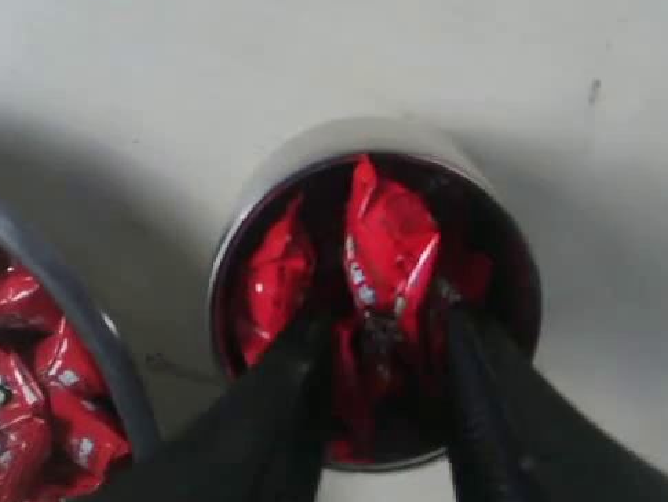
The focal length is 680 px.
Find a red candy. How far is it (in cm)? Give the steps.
Position in the image: (64, 363)
Opposite edges: (45, 339), (85, 398)
Apparent size = √((85 − 45)² + (398 − 339)²) = 71 px
True size ≈ 2.1 cm
Distance = focal length × true size / apparent size = 680 × 2.1 / 71 = 20.1 cm
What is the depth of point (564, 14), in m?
0.206
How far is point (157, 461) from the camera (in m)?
0.070
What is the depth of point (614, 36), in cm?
20.8
